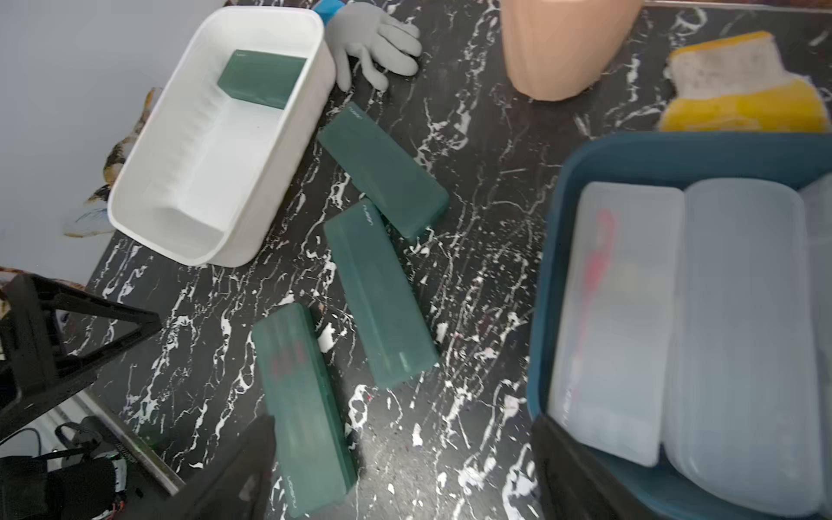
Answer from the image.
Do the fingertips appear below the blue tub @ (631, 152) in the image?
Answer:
Yes.
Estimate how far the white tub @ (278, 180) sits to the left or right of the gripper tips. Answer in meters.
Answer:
0.167 meters left.
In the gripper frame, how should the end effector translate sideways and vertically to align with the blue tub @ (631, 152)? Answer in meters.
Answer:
0.185 meters right and 0.057 meters up.
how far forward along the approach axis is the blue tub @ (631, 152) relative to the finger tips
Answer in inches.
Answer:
7.5 inches.
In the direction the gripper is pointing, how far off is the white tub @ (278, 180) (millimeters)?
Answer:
321 millimeters.
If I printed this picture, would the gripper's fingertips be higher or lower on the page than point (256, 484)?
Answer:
Higher.
